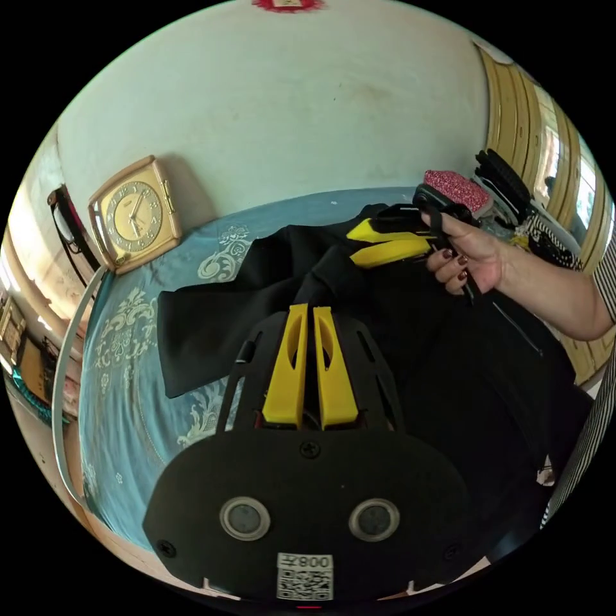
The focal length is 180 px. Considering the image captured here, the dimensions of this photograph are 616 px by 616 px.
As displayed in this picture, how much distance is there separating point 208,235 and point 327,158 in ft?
2.161

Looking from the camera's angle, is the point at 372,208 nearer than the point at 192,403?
No

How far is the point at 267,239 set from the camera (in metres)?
0.428

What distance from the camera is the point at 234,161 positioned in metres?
0.560

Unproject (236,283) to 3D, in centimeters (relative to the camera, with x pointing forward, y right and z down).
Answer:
(41.4, -17.8, -7.2)

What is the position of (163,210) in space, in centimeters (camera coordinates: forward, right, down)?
(51.4, -60.0, -42.3)

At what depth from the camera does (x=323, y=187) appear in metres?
0.786

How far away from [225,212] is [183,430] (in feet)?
2.792

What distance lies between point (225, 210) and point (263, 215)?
21.7 cm

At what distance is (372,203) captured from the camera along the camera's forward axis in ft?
2.300

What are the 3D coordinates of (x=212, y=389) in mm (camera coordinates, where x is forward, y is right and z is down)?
(293, -183, 143)

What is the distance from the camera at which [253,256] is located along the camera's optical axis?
0.406 meters

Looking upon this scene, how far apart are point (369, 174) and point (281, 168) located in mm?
493

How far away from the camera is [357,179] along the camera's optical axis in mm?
801

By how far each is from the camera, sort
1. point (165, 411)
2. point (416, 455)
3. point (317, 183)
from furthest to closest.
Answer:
point (317, 183)
point (165, 411)
point (416, 455)

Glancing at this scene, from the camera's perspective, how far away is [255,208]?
0.728 meters

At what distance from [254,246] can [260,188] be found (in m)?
0.504

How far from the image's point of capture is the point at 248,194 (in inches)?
27.27

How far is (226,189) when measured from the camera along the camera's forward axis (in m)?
0.637

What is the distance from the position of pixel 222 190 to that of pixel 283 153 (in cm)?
31.6

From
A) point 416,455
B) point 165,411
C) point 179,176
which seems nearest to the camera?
point 416,455

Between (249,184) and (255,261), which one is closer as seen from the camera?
(255,261)
